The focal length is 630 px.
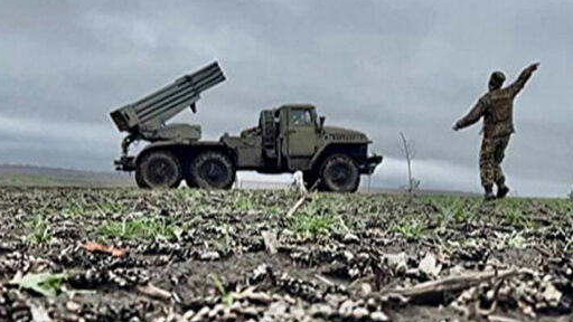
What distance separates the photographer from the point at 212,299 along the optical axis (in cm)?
215

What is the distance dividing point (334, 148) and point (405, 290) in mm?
15700

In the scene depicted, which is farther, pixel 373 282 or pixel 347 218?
pixel 347 218

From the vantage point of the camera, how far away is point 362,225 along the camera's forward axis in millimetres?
5152

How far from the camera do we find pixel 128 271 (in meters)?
2.83

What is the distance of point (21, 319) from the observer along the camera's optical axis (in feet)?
6.53

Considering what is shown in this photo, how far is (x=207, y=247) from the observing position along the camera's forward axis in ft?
11.7

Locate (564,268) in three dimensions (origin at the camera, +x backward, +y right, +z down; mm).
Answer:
(-2744, 1218, 473)

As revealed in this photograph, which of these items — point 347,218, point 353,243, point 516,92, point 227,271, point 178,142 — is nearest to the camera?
point 227,271

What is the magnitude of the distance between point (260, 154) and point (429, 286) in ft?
52.1

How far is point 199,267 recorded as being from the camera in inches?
115

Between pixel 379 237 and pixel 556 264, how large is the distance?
1405 mm

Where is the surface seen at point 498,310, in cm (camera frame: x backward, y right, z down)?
(-196, 66, 47)

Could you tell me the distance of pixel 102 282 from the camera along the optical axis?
2.59m

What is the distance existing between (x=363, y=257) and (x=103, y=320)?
4.68 ft

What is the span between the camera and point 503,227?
5068 mm

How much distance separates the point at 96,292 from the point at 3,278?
463mm

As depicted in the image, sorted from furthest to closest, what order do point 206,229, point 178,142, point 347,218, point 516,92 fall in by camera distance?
point 178,142, point 516,92, point 347,218, point 206,229

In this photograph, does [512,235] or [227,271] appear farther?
[512,235]

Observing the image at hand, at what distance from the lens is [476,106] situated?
9.79 metres

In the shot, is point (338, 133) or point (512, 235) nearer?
point (512, 235)

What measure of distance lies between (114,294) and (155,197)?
7.83m

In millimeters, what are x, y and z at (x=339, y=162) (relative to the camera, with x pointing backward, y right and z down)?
(-17524, 1486, 48)
